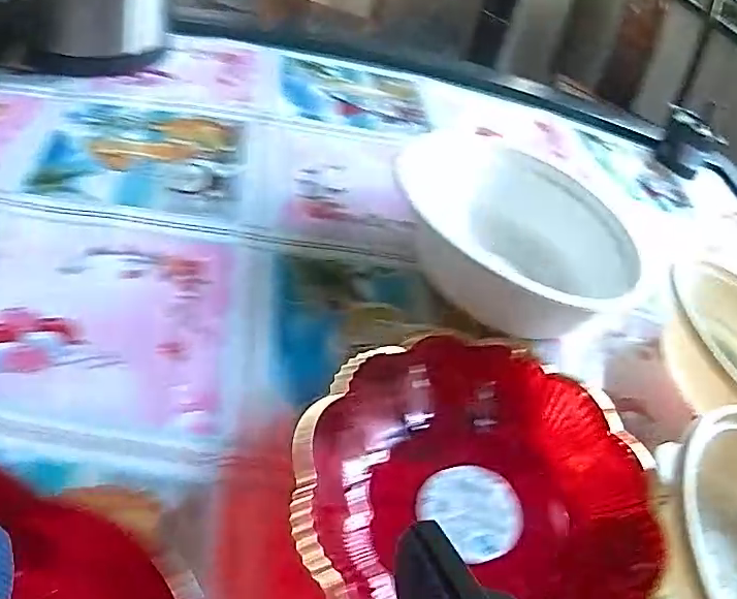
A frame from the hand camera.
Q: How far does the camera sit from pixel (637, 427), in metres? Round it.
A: 0.32
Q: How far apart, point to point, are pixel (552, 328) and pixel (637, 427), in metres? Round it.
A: 0.07
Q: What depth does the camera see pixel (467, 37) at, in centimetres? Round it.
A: 205
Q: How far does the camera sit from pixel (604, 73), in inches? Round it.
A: 63
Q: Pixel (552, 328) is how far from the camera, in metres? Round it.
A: 0.31
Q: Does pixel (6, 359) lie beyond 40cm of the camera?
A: No
